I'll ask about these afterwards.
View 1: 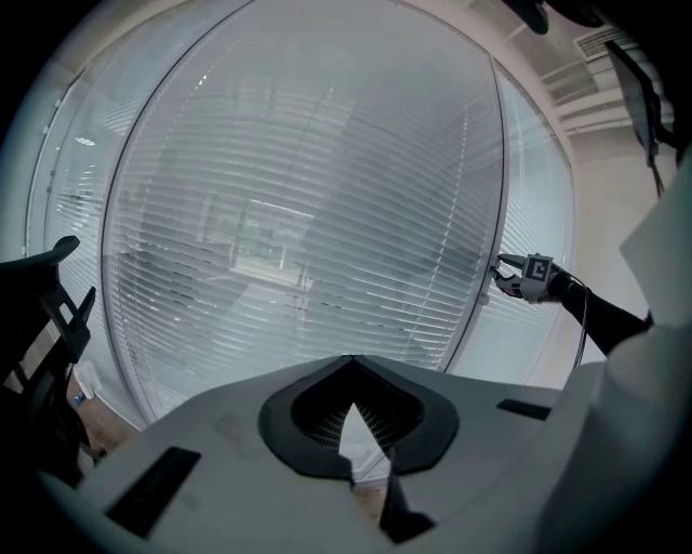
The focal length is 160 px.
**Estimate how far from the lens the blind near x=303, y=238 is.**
0.278 m

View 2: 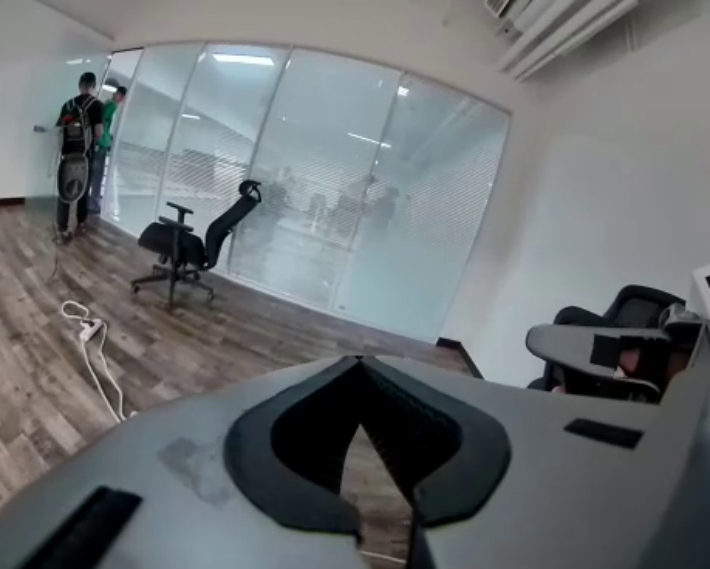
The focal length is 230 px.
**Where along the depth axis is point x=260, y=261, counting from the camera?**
2.086 m

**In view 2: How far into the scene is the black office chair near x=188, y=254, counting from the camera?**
1.447 m

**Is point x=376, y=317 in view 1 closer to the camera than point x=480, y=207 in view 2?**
Yes

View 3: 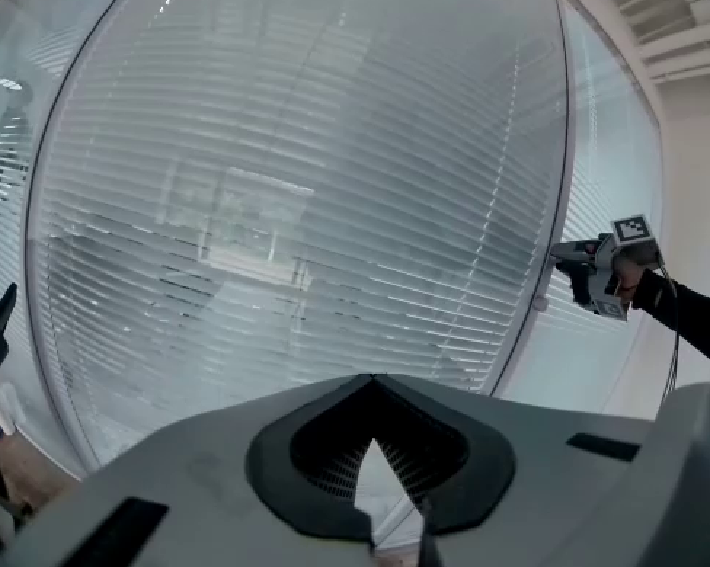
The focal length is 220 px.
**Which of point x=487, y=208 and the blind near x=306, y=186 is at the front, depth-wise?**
The blind near x=306, y=186

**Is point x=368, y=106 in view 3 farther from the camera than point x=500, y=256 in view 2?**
No

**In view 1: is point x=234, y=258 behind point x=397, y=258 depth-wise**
No

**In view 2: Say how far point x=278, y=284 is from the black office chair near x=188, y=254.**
0.867 m

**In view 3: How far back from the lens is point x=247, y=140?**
0.238 m

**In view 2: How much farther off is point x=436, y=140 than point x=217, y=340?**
0.291 m

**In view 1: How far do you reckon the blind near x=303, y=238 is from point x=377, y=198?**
0.158 m

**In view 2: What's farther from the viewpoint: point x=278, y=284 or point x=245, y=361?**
Point x=278, y=284

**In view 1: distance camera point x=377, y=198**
0.290 m

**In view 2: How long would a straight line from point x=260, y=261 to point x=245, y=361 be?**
1.044 m

